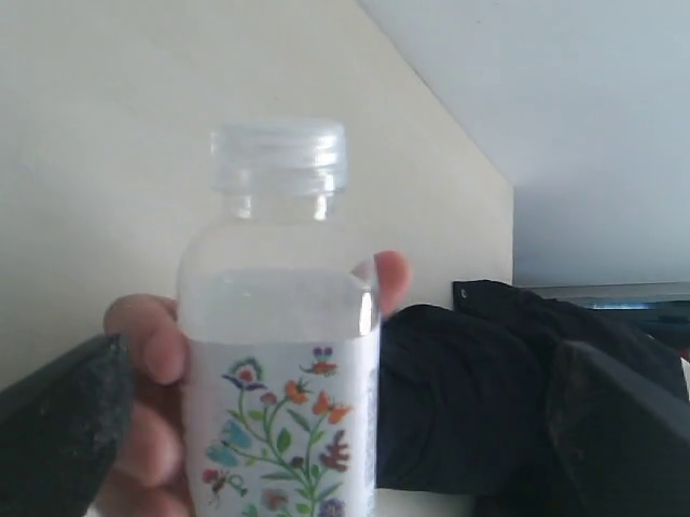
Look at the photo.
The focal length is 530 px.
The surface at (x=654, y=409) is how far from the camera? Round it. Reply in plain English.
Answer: The camera is separated from the surface at (x=654, y=409) by 9 cm.
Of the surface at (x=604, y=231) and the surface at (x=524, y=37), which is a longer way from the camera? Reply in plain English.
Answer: Of the surface at (x=604, y=231) and the surface at (x=524, y=37), the camera is farther from the surface at (x=604, y=231).
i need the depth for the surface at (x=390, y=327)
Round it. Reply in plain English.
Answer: The z-distance from the camera to the surface at (x=390, y=327) is 42 cm.
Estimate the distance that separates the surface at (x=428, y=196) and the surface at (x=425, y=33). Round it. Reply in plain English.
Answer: Between the surface at (x=428, y=196) and the surface at (x=425, y=33), the distance is 15 cm.
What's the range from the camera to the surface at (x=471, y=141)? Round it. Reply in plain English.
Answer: The camera sees the surface at (x=471, y=141) at a depth of 65 cm.
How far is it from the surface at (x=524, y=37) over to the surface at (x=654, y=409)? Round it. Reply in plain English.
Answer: The real-world distance between the surface at (x=524, y=37) and the surface at (x=654, y=409) is approximately 46 cm.
